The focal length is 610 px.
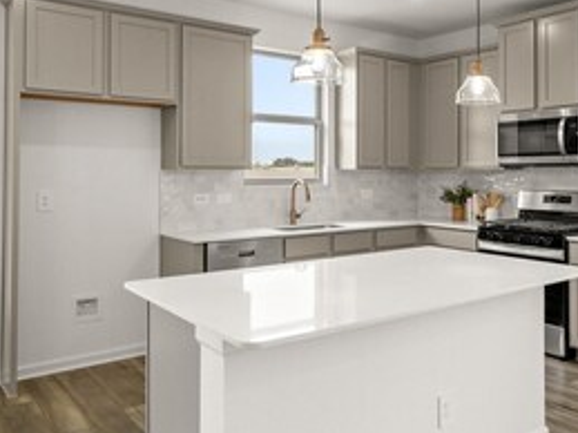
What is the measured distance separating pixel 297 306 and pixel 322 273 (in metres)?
0.69

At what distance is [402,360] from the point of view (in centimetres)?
240

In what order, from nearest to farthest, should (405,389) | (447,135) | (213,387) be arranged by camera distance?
(213,387) → (405,389) → (447,135)

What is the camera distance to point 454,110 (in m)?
5.47

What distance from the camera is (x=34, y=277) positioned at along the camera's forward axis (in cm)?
427

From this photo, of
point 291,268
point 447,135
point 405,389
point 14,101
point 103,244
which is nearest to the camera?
point 405,389

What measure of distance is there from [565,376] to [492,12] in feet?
9.95

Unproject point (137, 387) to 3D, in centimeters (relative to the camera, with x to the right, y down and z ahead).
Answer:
(-93, 105, 403)

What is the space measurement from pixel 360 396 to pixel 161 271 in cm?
274

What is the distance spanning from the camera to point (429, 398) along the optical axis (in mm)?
2505

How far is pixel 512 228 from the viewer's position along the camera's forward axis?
4.48 m

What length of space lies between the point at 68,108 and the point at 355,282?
270cm

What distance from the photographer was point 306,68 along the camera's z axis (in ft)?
8.04

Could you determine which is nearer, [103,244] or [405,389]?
[405,389]

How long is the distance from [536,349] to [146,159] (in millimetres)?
3018

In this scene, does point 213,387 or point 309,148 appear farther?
point 309,148

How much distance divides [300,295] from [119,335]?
8.96 ft

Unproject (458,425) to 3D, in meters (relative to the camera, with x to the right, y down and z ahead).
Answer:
(0.73, 0.88, 2.62)

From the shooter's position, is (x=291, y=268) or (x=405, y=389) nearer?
(x=405, y=389)

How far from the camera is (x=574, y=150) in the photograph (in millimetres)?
4311

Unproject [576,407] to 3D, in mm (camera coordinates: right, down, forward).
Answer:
(1656, 1078, 3451)

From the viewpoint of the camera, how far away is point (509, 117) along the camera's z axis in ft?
15.8

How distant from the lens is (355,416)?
2269mm
